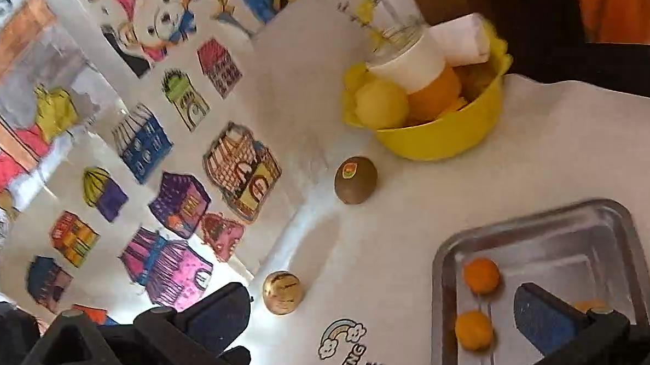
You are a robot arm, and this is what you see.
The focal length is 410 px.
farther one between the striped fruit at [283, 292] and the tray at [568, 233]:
the striped fruit
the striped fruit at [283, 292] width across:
0.047 m
